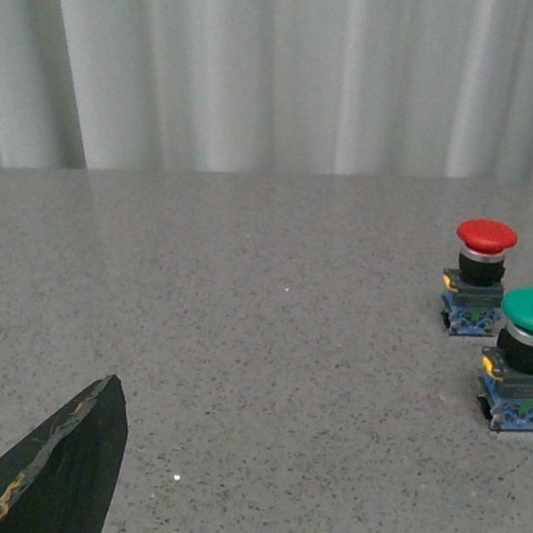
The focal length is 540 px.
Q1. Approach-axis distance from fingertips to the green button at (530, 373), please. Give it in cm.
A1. 13.7 cm.

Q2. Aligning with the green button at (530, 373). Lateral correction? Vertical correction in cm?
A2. 12.1 cm right, then 11.6 cm down.

